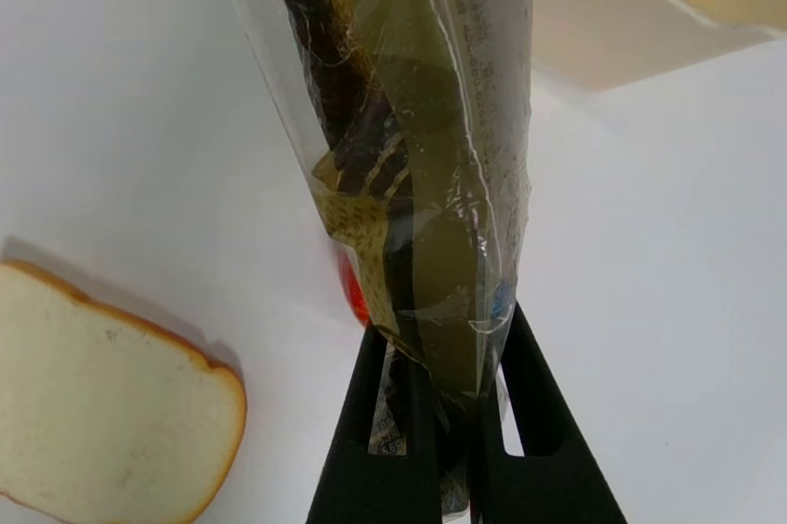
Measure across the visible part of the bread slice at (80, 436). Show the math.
True span ≈ 10.6 cm
Edge pixels: (48, 514), (131, 316)
Span in the image = √((131 − 48)² + (514 − 316)²) = 215 px
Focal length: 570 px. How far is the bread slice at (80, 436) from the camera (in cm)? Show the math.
Distance from the camera = focal length × true span ÷ span in the image = 570 × 10.6 ÷ 215 = 28.1 cm
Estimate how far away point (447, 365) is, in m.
0.087
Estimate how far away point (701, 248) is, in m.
0.343
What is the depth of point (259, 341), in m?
0.302
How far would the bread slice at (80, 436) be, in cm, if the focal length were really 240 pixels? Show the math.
Distance from the camera = focal length × true span ÷ span in the image = 240 × 10.6 ÷ 215 = 11.8 cm
